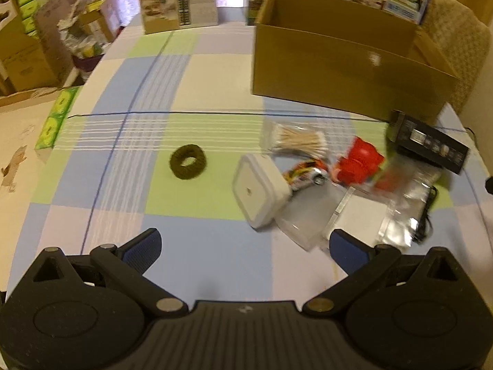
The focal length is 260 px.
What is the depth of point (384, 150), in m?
0.35
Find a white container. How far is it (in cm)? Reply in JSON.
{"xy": [261, 190], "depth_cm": 24.2}
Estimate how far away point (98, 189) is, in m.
0.29
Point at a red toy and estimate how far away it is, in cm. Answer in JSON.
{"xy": [362, 162], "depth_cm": 29.7}
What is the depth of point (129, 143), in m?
0.34
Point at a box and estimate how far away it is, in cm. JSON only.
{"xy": [326, 51], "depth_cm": 31.0}
